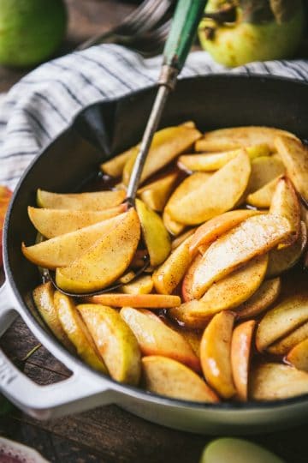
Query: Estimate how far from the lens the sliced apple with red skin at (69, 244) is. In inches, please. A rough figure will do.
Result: 21
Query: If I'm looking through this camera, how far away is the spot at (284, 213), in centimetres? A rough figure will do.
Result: 52
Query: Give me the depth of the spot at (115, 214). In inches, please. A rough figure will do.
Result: 22
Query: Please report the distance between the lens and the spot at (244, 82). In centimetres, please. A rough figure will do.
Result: 60
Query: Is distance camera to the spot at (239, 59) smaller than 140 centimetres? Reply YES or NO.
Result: YES
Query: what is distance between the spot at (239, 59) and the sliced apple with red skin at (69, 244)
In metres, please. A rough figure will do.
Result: 0.24
